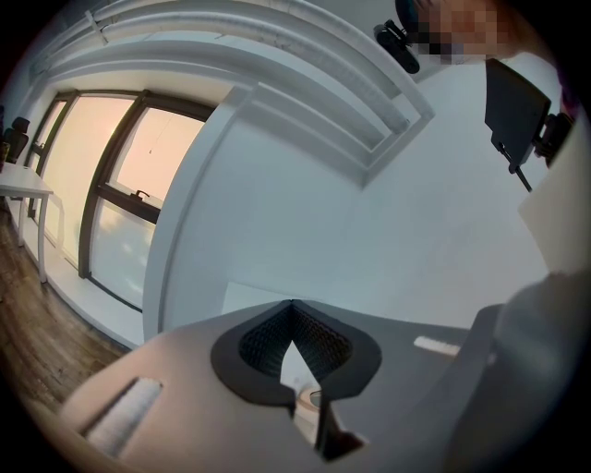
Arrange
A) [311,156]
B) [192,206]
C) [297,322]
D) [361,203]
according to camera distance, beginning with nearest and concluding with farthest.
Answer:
[297,322] → [192,206] → [311,156] → [361,203]

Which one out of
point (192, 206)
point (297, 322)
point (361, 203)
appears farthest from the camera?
point (361, 203)

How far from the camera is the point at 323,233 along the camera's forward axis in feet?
2.69

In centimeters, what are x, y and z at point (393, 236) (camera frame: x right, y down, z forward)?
(47.8, 0.3, 58.9)

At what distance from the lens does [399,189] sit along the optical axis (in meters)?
0.63

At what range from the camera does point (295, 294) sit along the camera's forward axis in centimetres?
79.6

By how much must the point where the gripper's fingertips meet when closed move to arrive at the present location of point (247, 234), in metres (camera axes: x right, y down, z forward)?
(-0.247, -0.060, 0.572)

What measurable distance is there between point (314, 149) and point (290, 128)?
0.19m

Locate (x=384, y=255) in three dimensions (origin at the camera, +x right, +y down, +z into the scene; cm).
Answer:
(43.5, 9.7, 60.3)

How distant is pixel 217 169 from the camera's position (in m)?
0.61

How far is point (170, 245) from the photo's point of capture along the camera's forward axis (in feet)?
1.75

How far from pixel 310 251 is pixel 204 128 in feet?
2.88

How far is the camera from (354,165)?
0.86 m

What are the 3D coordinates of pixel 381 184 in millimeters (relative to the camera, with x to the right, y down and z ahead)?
(536, -314, 747)

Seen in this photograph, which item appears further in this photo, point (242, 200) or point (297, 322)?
point (242, 200)

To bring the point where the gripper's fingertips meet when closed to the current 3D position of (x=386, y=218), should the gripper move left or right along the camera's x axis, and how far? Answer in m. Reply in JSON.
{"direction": "right", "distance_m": 0.479}

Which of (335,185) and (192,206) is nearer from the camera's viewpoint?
(192,206)

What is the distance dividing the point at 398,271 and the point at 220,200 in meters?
0.89

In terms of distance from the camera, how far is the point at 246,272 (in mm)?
695

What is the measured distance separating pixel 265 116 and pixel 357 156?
2.184 feet

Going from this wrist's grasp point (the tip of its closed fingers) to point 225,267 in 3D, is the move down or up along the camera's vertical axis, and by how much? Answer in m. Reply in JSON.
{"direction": "down", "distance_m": 0.110}

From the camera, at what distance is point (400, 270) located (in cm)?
50.6

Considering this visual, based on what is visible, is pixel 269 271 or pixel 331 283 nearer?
pixel 269 271

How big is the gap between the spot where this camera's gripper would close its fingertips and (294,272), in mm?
689

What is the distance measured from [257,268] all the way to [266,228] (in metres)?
0.22

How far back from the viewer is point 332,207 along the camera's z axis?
0.83 metres

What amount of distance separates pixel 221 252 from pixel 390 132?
52.05 inches
